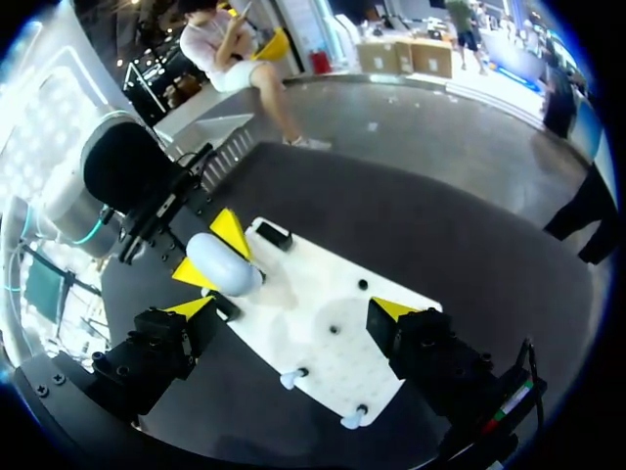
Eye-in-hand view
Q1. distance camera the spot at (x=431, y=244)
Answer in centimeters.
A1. Approximately 22.2 cm.

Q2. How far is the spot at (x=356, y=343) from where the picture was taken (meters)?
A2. Estimated at 0.190 m.

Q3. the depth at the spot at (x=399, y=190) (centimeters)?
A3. 28.0 cm from the camera.

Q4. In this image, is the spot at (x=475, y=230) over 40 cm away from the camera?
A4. no

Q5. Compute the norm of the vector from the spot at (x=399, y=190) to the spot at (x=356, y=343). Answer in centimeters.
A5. The distance is about 21.8 cm.

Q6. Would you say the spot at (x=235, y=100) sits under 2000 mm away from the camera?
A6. yes

